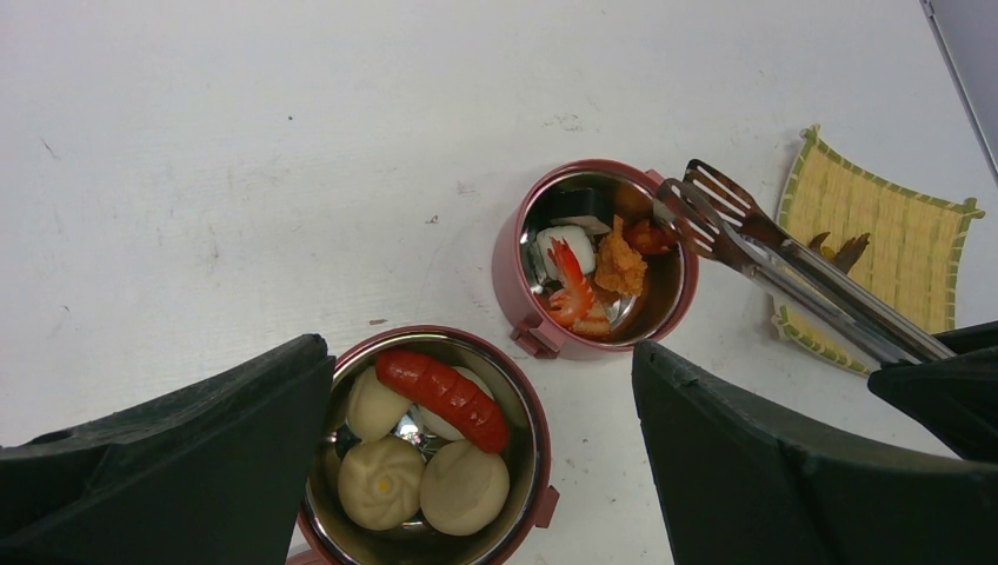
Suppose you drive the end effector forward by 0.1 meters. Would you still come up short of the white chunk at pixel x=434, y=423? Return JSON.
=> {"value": false}
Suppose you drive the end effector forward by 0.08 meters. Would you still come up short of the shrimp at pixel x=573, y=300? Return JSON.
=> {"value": true}
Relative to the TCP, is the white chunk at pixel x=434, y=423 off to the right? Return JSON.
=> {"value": false}
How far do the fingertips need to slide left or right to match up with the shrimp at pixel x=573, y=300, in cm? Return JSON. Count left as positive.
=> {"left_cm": -6.2}
